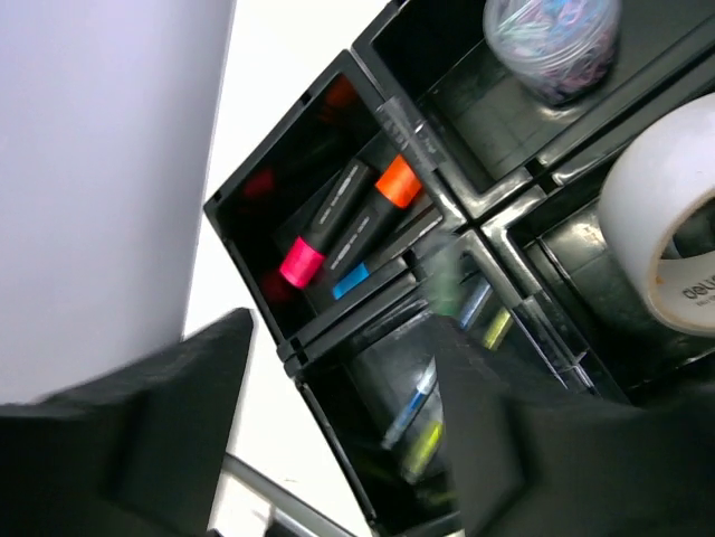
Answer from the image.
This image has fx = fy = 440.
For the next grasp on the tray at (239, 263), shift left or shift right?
Left.
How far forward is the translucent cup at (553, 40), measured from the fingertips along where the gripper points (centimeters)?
14.0 centimeters.
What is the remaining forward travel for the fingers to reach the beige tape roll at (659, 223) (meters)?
0.027 meters.
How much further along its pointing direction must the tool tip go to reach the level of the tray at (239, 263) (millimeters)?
130 millimeters.
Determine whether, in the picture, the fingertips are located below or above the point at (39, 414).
Above.
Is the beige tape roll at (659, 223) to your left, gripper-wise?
No.
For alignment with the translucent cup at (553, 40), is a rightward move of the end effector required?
Yes.
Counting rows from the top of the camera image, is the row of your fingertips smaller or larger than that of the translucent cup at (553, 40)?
Larger.
